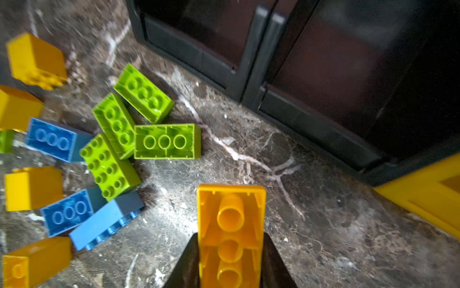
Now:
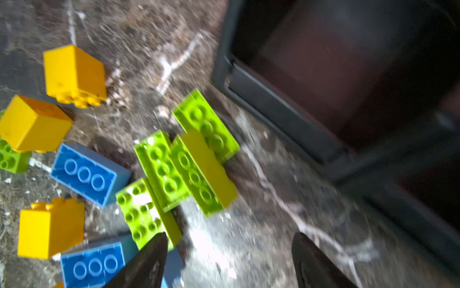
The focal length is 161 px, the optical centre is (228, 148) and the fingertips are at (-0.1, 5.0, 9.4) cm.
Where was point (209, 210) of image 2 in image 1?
[156, 154]
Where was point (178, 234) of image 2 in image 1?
[136, 179]
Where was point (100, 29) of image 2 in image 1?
[55, 21]
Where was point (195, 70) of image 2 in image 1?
[135, 40]
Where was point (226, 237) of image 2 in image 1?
[175, 176]
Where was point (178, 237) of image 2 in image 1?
[136, 181]
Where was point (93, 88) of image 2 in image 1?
[52, 69]
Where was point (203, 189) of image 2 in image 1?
[148, 136]
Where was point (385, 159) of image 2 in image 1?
[252, 60]
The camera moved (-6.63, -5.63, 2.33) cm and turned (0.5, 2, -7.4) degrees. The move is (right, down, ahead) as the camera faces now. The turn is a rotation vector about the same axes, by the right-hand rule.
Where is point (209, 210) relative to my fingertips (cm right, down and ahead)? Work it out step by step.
Same point in image 1: (156, 154)
Lens distortion: small
With the camera's turn undone = (156, 154) rotated by (-0.5, -2, 7.4) degrees = (149, 146)
Disparity in y = 146 - 210 = -64 px
Pixels from centre = 146 - 148 = -2 px
Depth = (focal length × move down - pixels from centre × move ahead) / disparity = (161 × (-5.63) - (-2) × 2.33) / (-64) = (-906.43 - (-4.66)) / (-64) = -901.77 / (-64) = 14.1 cm
Right of the camera ≈ -1.7 cm
Down from the camera ≈ 5.0 cm
From the fingertips = (right, down, depth) - fingertips = (-1.7, 5.0, 14.1) - (-0.1, 5.0, 9.4) = (-1.6, 0.0, 4.7) cm
Would the fingertips close on that exact spot? no
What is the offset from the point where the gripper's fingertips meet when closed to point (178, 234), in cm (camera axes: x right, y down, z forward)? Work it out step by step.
Same point in image 1: (136, 179)
Lens distortion: small
With the camera's turn undone = (136, 179) rotated by (-0.5, -2, 7.4) degrees = (125, 168)
Disparity in y = 168 - 234 = -66 px
Pixels from centre = 168 - 148 = 20 px
Depth = (focal length × move down - pixels from centre × move ahead) / disparity = (161 × (-5.63) - 20 × 2.33) / (-66) = (-906.43 - 46.6) / (-66) = -953.03 / (-66) = 14.4 cm
Right of the camera ≈ -4.5 cm
Down from the camera ≈ 7.1 cm
From the fingertips = (right, down, depth) - fingertips = (-4.5, 7.1, 14.4) - (-0.1, 5.0, 9.4) = (-4.4, 2.1, 5.0) cm
Would the fingertips close on that exact spot? no
